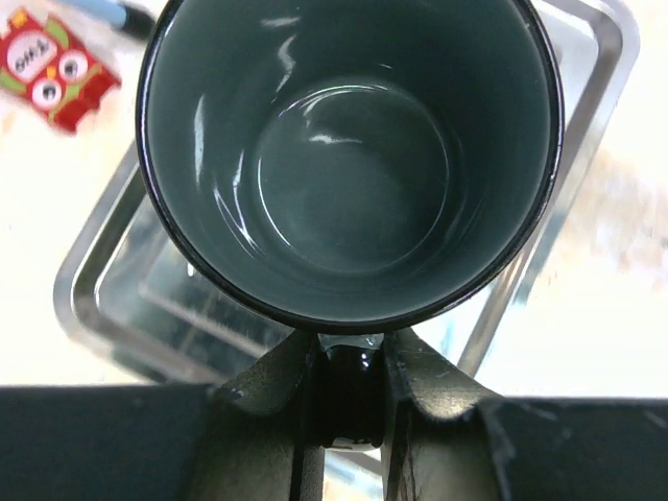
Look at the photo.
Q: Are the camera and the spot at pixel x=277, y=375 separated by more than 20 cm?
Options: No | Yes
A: No
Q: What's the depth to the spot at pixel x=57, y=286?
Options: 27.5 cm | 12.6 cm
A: 27.5 cm
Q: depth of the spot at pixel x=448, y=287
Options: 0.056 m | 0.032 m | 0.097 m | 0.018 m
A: 0.097 m
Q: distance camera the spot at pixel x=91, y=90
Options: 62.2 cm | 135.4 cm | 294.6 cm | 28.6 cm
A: 28.6 cm
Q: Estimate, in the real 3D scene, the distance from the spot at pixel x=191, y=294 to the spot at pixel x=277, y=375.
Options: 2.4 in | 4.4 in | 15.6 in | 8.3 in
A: 8.3 in
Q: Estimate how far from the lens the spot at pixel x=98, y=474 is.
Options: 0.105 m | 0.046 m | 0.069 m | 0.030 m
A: 0.030 m
